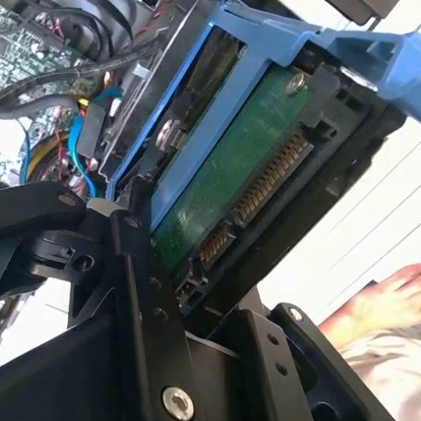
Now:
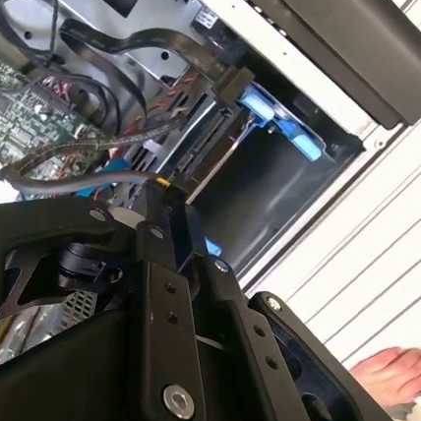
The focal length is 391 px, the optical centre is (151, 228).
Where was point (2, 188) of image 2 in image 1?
[11, 130]
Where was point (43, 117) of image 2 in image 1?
[40, 56]
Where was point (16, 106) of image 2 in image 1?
[14, 47]
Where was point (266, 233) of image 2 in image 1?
hidden
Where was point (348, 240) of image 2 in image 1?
hidden
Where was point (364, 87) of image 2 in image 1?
out of view
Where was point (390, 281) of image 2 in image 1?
[401, 197]
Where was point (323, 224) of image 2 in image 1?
hidden
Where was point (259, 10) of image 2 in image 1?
out of view
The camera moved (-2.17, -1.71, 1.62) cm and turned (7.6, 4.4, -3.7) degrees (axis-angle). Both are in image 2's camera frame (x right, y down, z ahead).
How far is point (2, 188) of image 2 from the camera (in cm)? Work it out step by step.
In image 1: (11, 130)
Lens distortion: small
Corrected for the turn = (11, 130) rotated by (-7.6, -4.4, 3.7) degrees = (-15, 172)
Parallax in x = -15 - 2 = -17 px
Pixels from centre = -15 - 151 = -166 px
Depth = (focal length · move right - pixels from centre · move ahead) / parallax = (391 · (-2.17) - (-166) · 1.62) / (-17) = (-848.47 - (-268.92)) / (-17) = -579.55 / (-17) = 34.1 cm
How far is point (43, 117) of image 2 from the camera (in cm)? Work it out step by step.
In image 1: (40, 56)
Lens distortion: small
Corrected for the turn = (40, 56) rotated by (-7.6, -4.4, 3.7) degrees = (23, 104)
Parallax in x = 23 - 43 = -20 px
Pixels from centre = 23 - 151 = -128 px
Depth = (focal length · move right - pixels from centre · move ahead) / parallax = (391 · (-2.17) - (-128) · 1.62) / (-20) = (-848.47 - (-207.36)) / (-20) = -641.11 / (-20) = 32.1 cm
